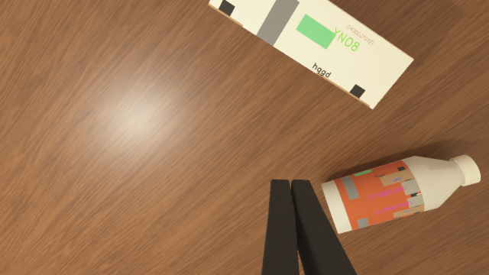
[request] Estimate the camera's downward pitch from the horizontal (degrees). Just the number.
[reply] 66
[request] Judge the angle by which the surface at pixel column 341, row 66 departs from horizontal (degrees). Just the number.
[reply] 0
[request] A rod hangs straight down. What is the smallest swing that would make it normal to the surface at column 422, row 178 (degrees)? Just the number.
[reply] 46
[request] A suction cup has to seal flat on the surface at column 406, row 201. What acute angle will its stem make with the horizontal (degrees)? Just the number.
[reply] 80
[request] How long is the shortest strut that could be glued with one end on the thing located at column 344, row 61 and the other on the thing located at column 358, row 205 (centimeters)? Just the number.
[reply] 8.3
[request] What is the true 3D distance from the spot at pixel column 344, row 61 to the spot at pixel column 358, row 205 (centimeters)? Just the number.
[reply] 14.9
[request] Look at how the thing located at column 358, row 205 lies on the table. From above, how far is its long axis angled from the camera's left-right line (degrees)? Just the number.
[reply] 22
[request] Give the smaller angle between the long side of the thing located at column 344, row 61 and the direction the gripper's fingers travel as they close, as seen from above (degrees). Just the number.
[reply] 30
